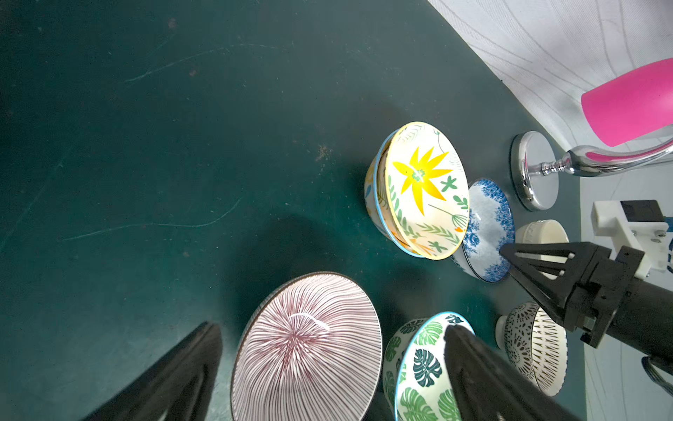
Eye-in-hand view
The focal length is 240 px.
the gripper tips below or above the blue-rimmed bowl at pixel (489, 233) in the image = below
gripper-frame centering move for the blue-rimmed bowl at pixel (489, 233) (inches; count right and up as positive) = (8.2, -3.4)
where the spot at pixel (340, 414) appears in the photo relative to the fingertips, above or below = below
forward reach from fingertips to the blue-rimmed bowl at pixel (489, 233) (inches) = 7.9
